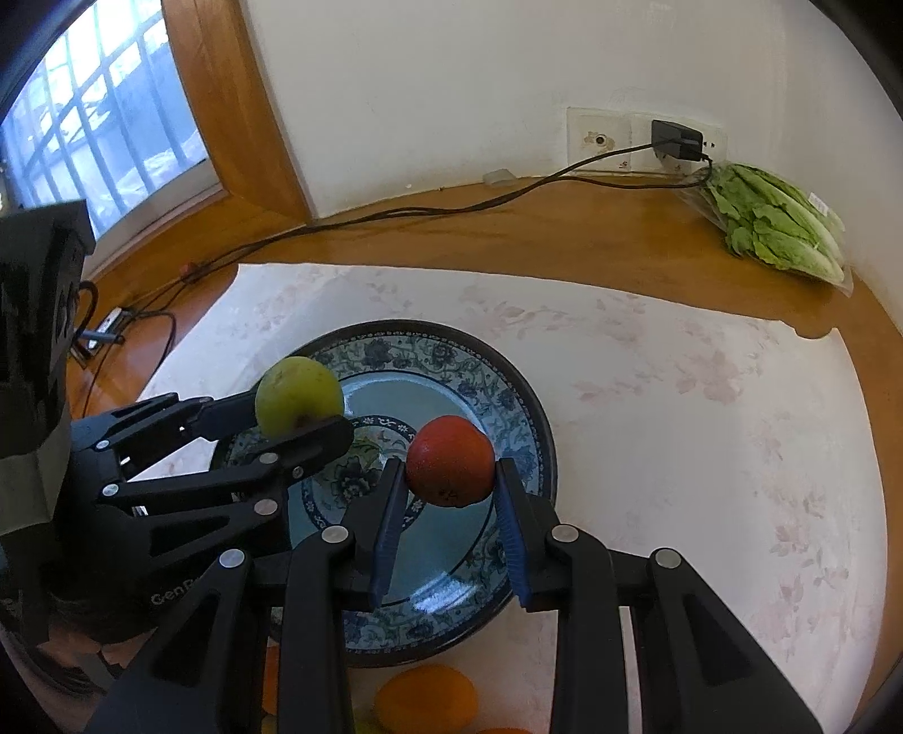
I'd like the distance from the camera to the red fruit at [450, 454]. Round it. 11 centimeters
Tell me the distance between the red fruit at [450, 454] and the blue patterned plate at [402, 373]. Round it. 9 centimeters
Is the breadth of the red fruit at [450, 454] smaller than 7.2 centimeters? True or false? True
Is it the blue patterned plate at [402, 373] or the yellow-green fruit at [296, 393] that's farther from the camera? The blue patterned plate
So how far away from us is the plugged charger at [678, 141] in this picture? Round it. 26 centimeters
